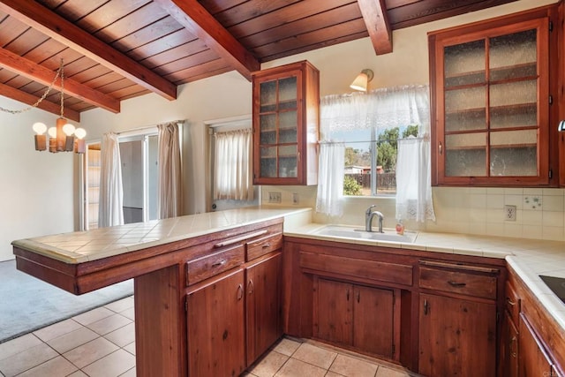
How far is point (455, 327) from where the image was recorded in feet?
5.77

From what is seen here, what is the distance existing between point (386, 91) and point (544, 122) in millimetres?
1076

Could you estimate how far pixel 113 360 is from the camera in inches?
84.1

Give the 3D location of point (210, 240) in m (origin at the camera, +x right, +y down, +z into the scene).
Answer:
(-0.41, 0.30, 1.66)

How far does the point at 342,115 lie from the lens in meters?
2.62

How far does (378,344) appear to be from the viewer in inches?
81.3

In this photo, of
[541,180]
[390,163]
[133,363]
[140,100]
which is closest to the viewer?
[541,180]

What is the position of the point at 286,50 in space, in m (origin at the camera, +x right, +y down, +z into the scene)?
(0.04, -1.39, 2.91)

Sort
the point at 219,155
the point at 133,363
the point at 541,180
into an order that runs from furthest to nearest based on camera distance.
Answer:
the point at 219,155 → the point at 133,363 → the point at 541,180

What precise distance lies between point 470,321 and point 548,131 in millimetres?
1211

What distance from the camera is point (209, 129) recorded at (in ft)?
12.1

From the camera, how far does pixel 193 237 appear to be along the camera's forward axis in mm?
1547

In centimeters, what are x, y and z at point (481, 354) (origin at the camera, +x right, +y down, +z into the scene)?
(117, 97, 170)

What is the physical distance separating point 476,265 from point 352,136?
1444 millimetres

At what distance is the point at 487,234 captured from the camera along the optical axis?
2146 millimetres

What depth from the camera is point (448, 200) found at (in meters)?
2.28

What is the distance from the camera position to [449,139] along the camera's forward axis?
1.98 meters

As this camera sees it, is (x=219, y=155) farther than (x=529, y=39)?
Yes

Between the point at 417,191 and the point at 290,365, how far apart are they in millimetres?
1626

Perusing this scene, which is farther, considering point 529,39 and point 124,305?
point 124,305

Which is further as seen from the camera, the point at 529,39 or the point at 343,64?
the point at 343,64

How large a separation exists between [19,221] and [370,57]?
19.3 feet

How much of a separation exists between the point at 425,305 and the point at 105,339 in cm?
250
